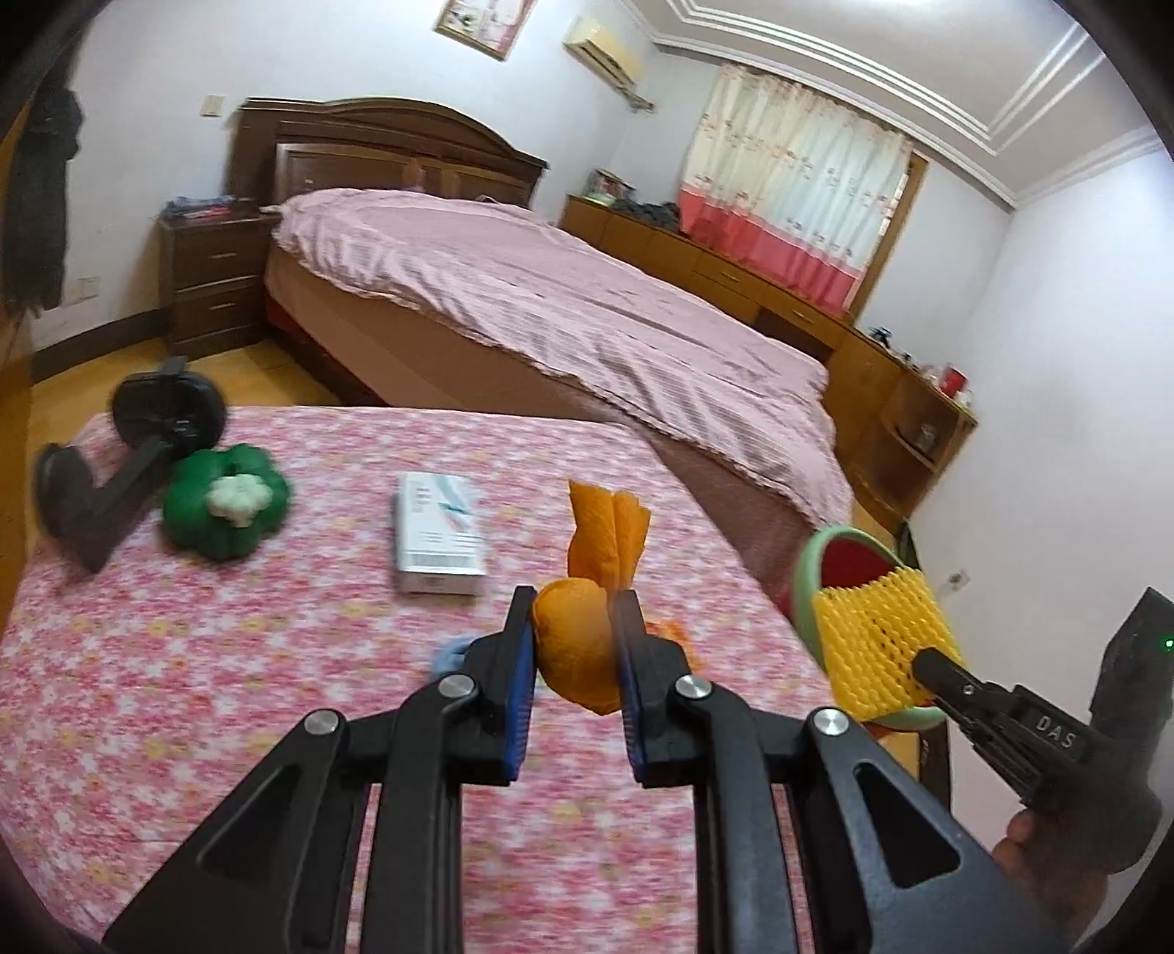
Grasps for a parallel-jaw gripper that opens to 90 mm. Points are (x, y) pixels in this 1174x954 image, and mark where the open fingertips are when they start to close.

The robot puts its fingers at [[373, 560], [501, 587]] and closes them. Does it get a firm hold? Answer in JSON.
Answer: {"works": true}

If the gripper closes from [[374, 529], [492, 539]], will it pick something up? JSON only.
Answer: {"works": true}

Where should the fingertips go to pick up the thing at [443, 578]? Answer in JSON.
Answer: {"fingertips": [[379, 532], [489, 540]]}

